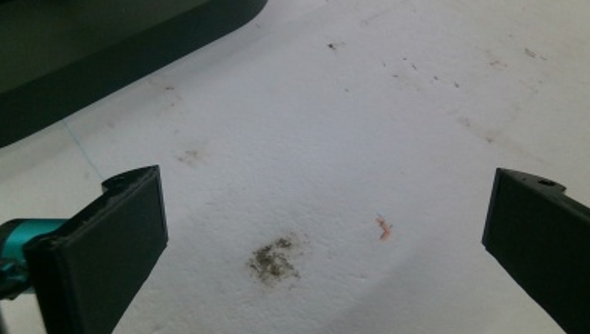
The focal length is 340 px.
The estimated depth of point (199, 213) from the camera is 16.7 centimeters.
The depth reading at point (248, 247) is 15.9 centimeters.
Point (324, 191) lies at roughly 17.6 centimeters from the camera.
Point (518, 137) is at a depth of 20.2 centimeters.
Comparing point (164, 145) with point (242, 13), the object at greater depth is point (242, 13).
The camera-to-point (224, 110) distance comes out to 20.2 centimeters.
